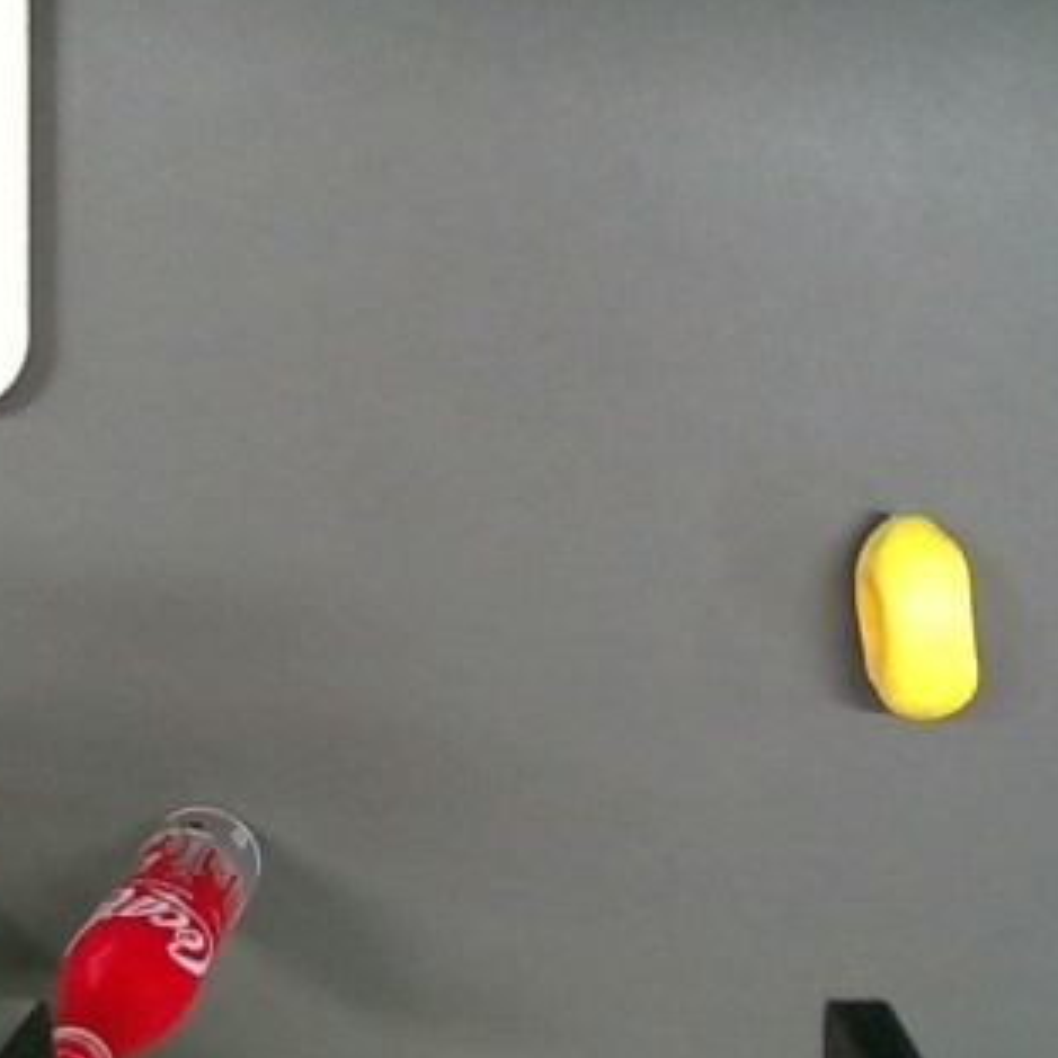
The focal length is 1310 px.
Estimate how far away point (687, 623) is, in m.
0.573
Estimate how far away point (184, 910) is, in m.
0.523
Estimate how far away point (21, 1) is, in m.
0.521
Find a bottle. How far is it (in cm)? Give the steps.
Position in the image: (133, 968)
Opposite edges: (81, 928), (191, 1001)
Apparent size = sqrt((191 - 81)**2 + (1001 - 928)**2) = 132 px
Physical size ~ 5.1 cm
Depth = focal length * physical size / apparent size = 1310 * 5.1 / 132 = 50.6 cm
